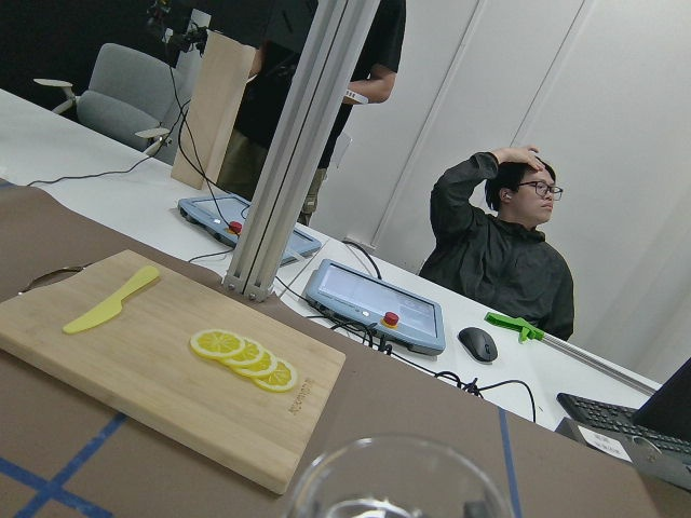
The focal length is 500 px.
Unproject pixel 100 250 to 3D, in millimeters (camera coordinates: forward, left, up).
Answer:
(682, 336, 9)

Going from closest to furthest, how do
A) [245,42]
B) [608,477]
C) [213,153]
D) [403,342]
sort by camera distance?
[608,477] < [403,342] < [245,42] < [213,153]

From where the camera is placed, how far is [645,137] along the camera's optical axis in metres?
2.324

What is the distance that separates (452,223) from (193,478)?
132.4cm

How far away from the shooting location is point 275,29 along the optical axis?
3.934 ft

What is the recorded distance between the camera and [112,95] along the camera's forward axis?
94.47 inches

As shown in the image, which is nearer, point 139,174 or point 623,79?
point 139,174

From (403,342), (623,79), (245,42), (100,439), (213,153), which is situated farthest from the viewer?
(623,79)

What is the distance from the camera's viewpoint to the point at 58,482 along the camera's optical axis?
369mm

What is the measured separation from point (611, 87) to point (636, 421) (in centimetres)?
199.4

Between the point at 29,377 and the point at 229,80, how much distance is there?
98.5 centimetres

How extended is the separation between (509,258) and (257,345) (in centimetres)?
122.8

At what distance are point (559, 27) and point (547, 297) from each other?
135.7cm

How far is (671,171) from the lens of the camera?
2347 mm

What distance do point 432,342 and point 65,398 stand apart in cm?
69.7

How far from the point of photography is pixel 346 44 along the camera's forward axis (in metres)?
0.587

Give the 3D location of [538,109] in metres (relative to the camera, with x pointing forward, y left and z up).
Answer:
(2.355, -0.904, 0.698)

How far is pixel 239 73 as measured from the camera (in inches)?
50.51

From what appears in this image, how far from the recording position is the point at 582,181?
2.426m

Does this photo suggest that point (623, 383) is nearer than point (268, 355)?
No

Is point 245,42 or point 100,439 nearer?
point 100,439

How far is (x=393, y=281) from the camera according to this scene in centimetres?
129.4

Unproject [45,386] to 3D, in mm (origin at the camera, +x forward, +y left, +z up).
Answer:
(443, 268, -115)
